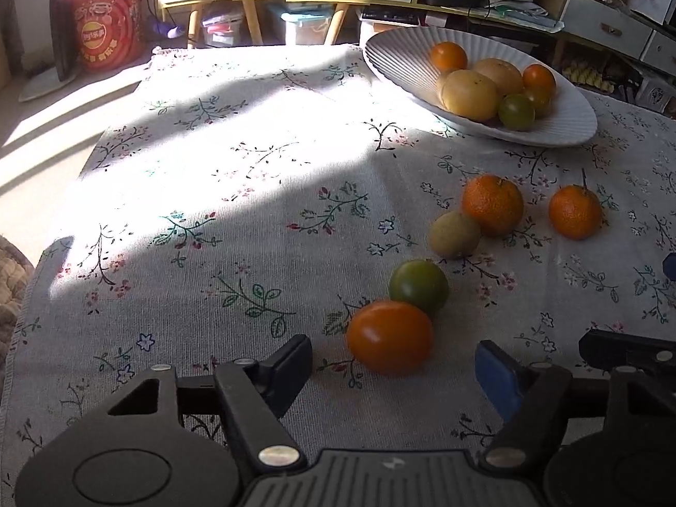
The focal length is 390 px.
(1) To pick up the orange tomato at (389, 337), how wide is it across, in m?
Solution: About 0.035 m
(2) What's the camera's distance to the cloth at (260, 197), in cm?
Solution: About 20.7 cm
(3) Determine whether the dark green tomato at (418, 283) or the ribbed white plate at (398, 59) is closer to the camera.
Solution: The dark green tomato
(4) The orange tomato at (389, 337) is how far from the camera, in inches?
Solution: About 5.8 in
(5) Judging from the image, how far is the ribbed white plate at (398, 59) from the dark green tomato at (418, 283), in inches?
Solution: About 9.1 in
